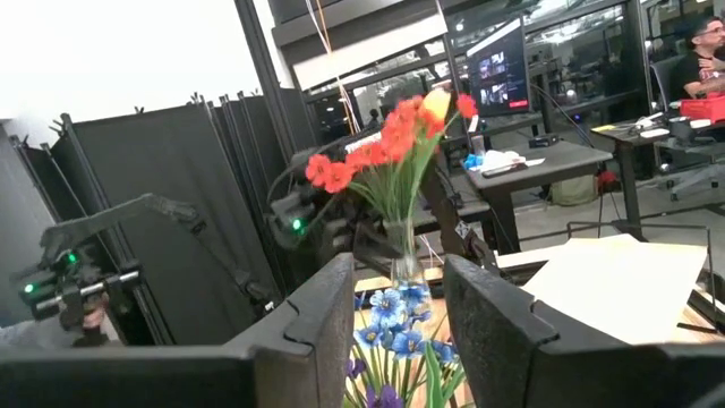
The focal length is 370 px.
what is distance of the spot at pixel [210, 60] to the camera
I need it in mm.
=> 2926
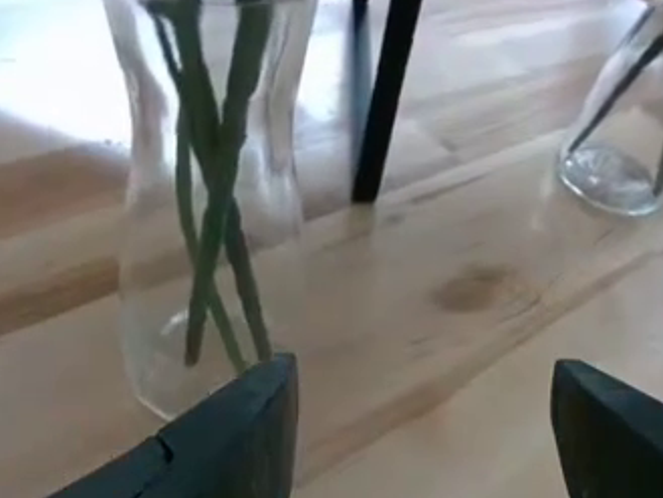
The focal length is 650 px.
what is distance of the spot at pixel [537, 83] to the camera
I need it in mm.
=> 396
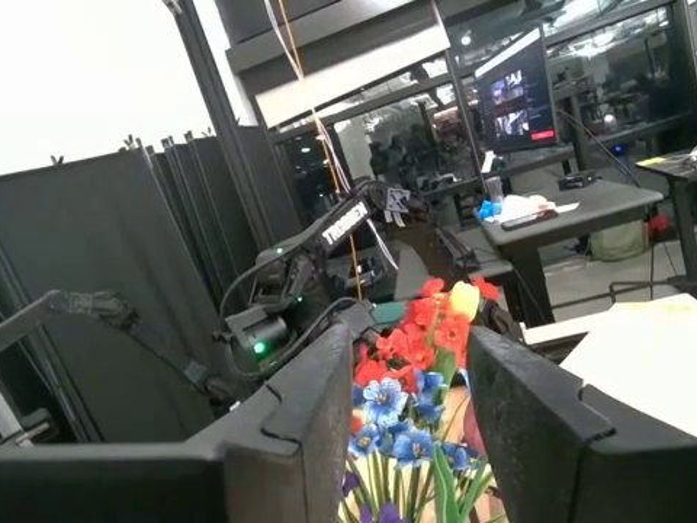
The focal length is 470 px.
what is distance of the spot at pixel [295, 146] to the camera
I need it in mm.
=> 3626
